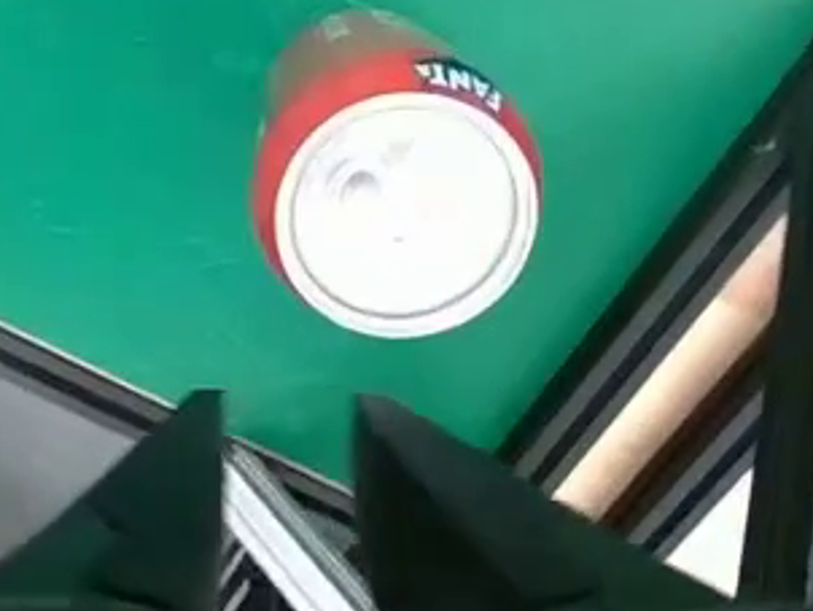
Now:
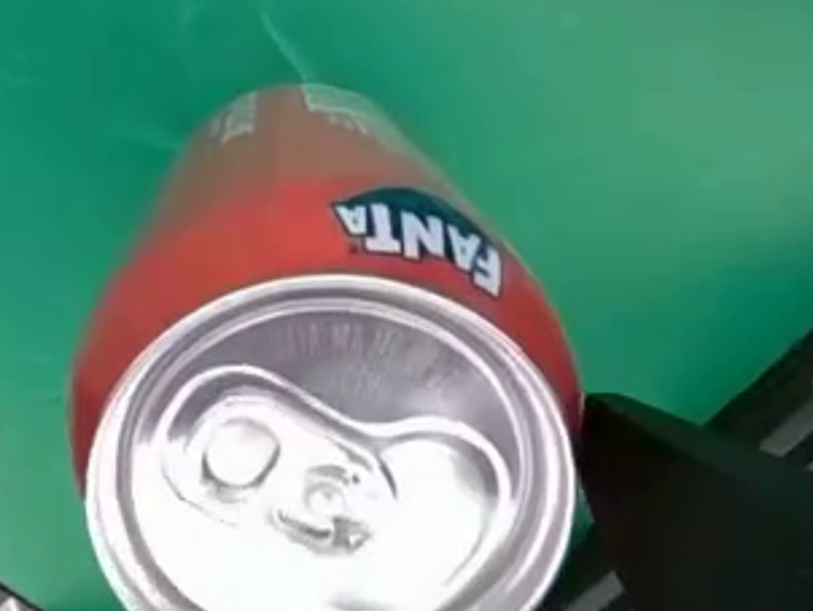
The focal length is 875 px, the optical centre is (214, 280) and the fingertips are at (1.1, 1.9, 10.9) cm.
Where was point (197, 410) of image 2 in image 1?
[336, 178]
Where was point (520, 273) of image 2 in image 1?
[508, 100]
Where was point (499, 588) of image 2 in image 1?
[508, 255]
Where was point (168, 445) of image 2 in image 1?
[325, 202]
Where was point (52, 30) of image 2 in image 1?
[169, 0]
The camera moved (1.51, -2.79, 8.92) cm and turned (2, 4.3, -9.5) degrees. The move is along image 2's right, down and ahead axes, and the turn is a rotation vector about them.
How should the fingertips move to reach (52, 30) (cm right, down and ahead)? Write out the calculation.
In image 1: (169, 0)
Lens distortion: small
With the camera's turn undone = (169, 0) rotated by (-2, -4.3, 9.5) degrees = (148, 23)
Shift in x = 148 - 52 = 96 px
Pixels from centre = 148 - 214 = -66 px
Depth = (focal length * move right - pixels from centre * move ahead) / shift = (875 * 1.51 - (-66) * 8.92) / 96 = (1321.25 - (-588.72)) / 96 = 1909.97 / 96 = 19.9 cm
Right of the camera = (x - centre x) * depth / focal length = (52 - 214) * 19.9 / 875 = -3.7 cm
Down from the camera = (y - centre y) * depth / focal length = (30 - 280) * 19.9 / 875 = -5.7 cm
Offset = (right, down, depth) - fingertips = (-3.7, -5.7, 19.9) - (1.1, 1.9, 10.9) = (-4.8, -7.6, 9.0) cm
Would the fingertips close on that exact spot? no
